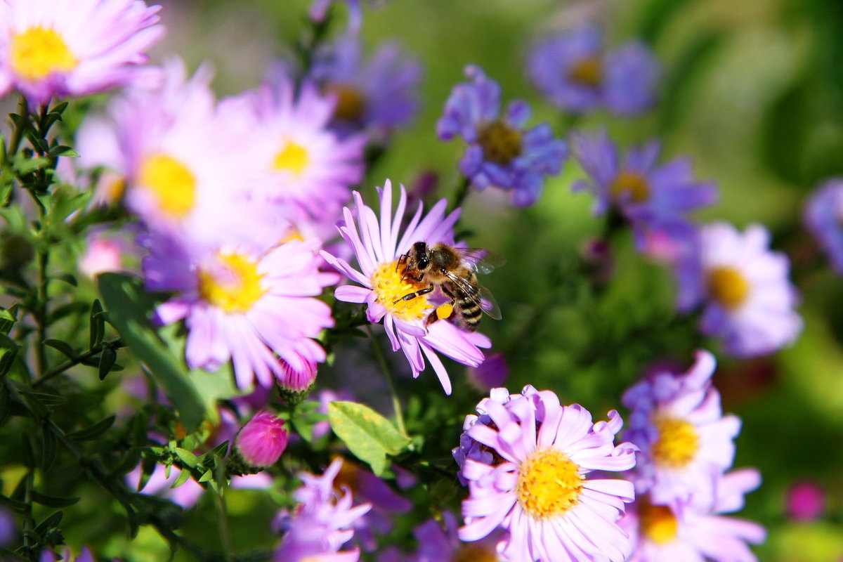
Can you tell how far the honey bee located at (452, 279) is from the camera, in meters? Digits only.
0.153
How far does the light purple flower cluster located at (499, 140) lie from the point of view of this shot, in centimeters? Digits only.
16.2
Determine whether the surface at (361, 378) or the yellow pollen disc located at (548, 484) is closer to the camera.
yellow pollen disc located at (548, 484)
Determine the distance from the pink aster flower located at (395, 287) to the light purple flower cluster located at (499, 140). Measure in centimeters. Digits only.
2.9
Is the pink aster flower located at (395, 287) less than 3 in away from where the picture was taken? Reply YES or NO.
NO.
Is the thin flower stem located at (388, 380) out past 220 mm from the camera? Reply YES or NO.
NO.
